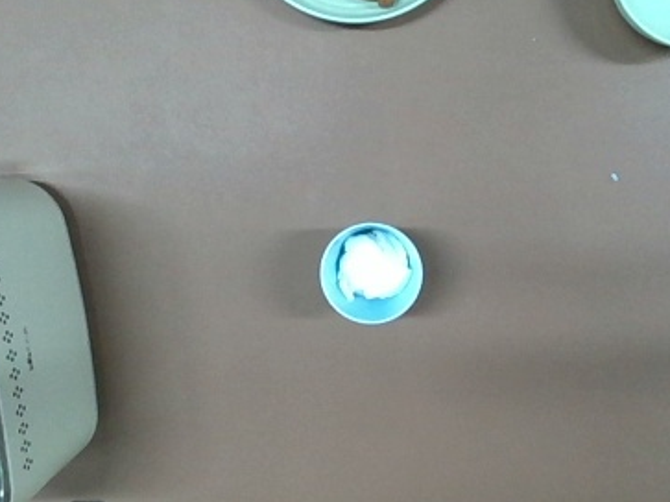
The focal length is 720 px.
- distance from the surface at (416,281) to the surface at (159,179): 24.0 cm.
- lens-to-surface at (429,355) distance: 62.7 cm.
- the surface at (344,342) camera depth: 63.1 cm.
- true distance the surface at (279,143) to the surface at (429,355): 22.5 cm.
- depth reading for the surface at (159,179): 62.6 cm.
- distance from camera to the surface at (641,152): 59.4 cm.
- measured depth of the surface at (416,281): 56.3 cm.
